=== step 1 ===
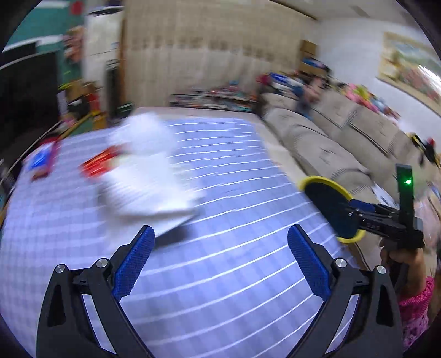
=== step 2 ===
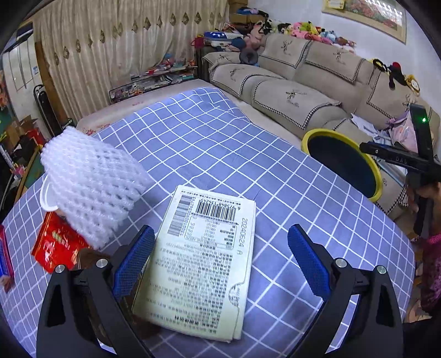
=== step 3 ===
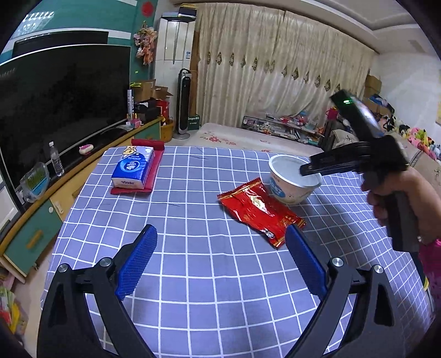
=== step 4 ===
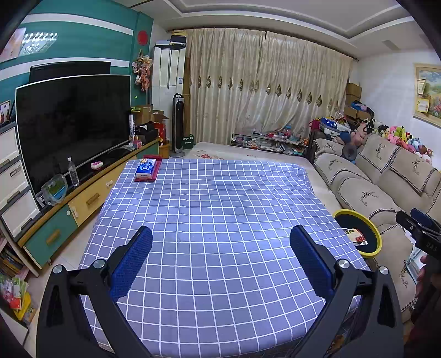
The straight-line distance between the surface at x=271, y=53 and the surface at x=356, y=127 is 1811 millimetres.
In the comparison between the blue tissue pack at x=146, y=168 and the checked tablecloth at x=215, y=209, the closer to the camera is the checked tablecloth.
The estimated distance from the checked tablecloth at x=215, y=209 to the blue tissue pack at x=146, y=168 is 251 millimetres.
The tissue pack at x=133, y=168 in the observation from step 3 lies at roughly 229 millimetres from the camera.
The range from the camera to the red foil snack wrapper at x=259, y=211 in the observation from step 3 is 226 millimetres.
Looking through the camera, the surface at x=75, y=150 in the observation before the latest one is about 995 millimetres away.
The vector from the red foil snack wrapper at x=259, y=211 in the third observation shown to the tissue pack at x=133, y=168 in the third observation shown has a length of 191 millimetres.
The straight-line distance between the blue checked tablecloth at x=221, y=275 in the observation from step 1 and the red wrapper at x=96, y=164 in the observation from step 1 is 277 millimetres.
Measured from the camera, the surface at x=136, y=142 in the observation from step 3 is 278 millimetres away.
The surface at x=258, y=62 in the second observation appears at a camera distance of 1664 millimetres.
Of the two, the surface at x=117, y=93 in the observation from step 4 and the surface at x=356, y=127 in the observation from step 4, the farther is the surface at x=356, y=127 in the observation from step 4.
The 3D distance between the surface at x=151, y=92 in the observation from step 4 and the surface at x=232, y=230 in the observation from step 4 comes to 2520 millimetres.
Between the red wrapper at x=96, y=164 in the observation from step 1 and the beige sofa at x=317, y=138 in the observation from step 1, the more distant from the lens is the beige sofa.
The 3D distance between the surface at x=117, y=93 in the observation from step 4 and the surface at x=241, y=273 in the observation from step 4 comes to 2002 millimetres.
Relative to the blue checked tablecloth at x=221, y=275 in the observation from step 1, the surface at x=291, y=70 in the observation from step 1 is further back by 2093 millimetres.
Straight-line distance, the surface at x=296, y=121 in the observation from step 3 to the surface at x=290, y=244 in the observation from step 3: 2650 millimetres.
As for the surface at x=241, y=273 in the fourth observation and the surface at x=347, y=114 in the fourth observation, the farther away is the surface at x=347, y=114 in the fourth observation.
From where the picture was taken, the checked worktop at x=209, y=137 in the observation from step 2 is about 244 millimetres away.
